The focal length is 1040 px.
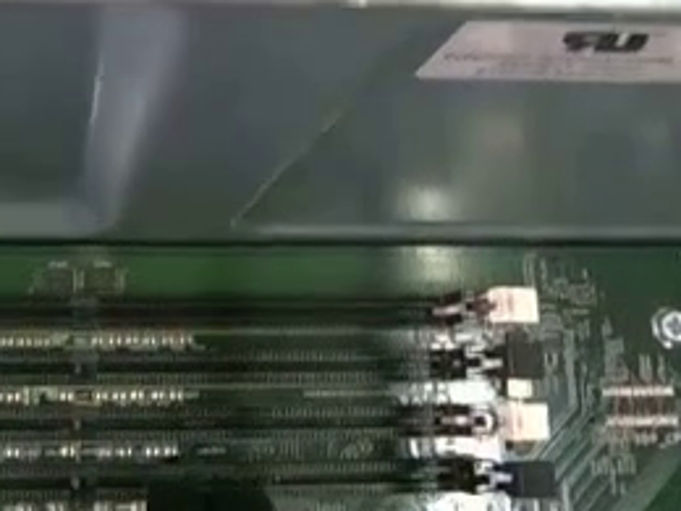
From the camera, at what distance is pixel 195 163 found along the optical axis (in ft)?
0.466

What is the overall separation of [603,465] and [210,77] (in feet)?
0.471

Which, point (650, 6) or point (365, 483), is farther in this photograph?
point (365, 483)

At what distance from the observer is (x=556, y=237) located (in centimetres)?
21.3

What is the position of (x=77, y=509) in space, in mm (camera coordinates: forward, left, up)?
(193, 49, -47)

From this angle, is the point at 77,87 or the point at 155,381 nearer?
the point at 77,87

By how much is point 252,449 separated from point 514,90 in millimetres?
107

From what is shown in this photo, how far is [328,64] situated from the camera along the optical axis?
105mm

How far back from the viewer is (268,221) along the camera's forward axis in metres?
0.185

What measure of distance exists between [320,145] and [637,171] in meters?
0.051

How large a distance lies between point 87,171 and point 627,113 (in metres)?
0.074

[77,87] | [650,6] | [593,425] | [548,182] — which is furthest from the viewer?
[593,425]

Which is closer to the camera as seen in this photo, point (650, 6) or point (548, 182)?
point (650, 6)

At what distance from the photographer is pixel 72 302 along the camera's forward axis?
197 mm

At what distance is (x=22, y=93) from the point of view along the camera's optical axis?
115 mm

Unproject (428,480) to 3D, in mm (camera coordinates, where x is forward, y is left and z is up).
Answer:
(210, -16, -42)

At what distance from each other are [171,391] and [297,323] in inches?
1.10

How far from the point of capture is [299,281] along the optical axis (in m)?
0.209

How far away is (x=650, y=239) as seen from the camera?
0.224 meters

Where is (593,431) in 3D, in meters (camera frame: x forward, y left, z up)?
(0.222, -0.048, -0.034)

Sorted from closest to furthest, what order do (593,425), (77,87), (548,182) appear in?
(77,87)
(548,182)
(593,425)

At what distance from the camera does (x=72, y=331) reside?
0.196 meters

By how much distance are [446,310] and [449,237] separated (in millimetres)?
15
